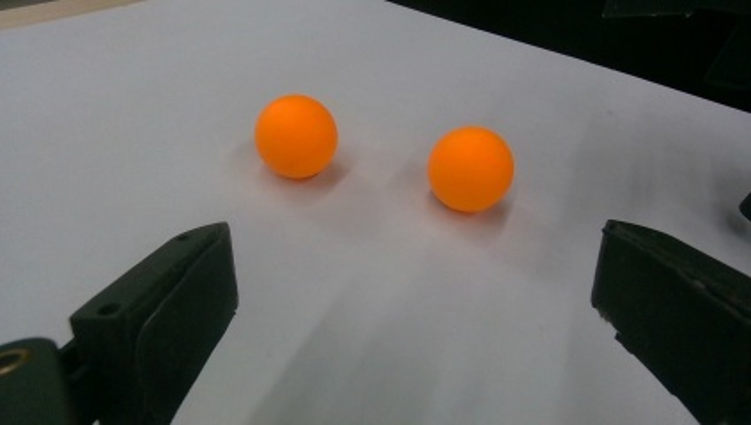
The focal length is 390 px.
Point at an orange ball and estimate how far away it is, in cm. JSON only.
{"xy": [296, 126], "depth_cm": 17.3}
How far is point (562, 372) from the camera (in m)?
0.141
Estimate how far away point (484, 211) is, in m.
0.196
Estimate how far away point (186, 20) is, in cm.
31.8
